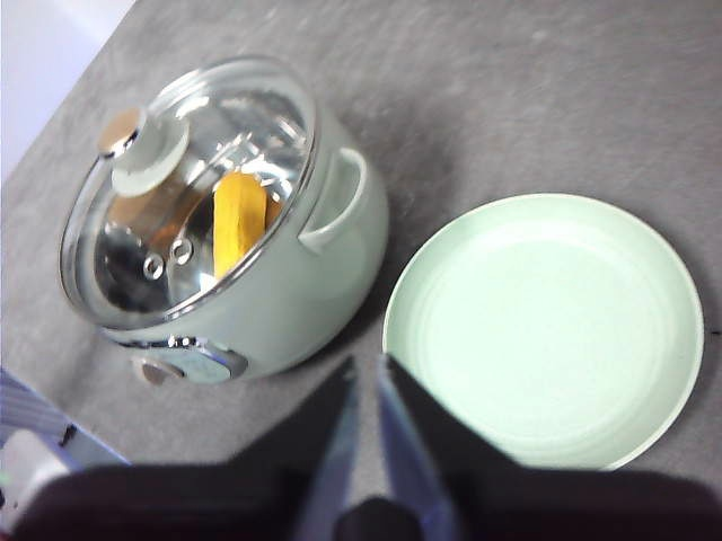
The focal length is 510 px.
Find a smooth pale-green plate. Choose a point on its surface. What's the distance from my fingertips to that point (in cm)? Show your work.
Where the fingertips would meet: pixel (369, 367), depth ≈ 13.4 cm
Smooth pale-green plate: pixel (545, 315), depth ≈ 35.3 cm
Forward = object depth − fingertip depth = 35.3 − 13.4 = 21.9 cm
Right of the fingertips ≈ 12.1 cm
Down from the fingertips ≈ 0.6 cm
Distance = √(forward² + right² + down²) = √(21.9² + 12.1² + 0.6²) = 25.0 cm
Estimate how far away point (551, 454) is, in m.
0.310
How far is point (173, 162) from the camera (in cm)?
35.6
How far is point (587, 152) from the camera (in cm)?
40.1
